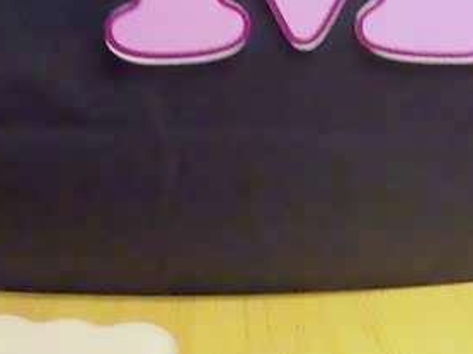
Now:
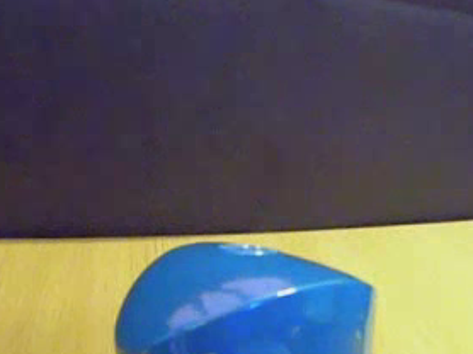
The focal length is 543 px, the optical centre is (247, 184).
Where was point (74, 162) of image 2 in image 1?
[333, 245]
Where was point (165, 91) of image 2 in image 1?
[401, 203]
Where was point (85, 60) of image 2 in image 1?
[353, 186]
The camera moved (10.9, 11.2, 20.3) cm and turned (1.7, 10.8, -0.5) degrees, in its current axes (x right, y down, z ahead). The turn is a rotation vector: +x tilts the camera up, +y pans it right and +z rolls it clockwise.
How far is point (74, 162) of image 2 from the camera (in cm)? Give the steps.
Same point in image 1: (333, 245)
Lens distortion: too large to triangulate
Depth ≈ 38.6 cm
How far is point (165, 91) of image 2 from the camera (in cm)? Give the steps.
Same point in image 1: (401, 203)
Lens distortion: too large to triangulate
Depth ≈ 36.3 cm
